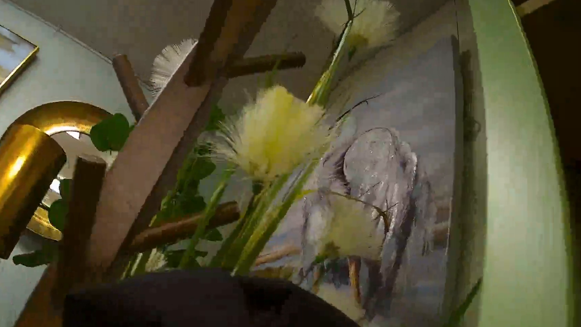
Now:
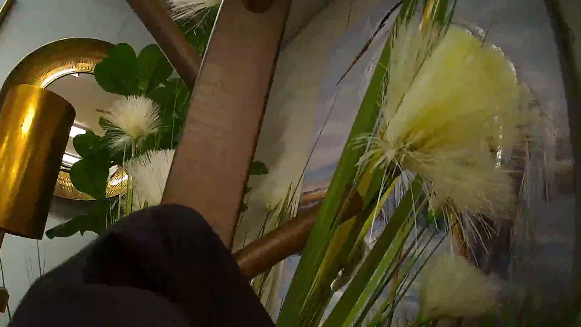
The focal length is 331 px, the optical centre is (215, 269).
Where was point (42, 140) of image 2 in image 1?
[31, 175]
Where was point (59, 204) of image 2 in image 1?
[26, 236]
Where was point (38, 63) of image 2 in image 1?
[45, 115]
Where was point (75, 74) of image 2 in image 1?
[75, 133]
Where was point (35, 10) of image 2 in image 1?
[53, 69]
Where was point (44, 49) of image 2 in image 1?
[53, 104]
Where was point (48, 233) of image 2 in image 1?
[13, 258]
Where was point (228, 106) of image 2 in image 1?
[157, 136]
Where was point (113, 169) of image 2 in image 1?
hidden
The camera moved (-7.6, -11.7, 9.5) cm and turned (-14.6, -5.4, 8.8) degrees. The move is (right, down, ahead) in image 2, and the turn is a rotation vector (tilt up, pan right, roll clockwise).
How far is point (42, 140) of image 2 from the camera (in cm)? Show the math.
Match in image 1: (31, 175)
Lens distortion: too large to triangulate
Estimated depth ≈ 89.5 cm
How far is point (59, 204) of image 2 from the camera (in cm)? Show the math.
Match in image 1: (26, 236)
Lens distortion: too large to triangulate
Estimated depth ≈ 138.5 cm
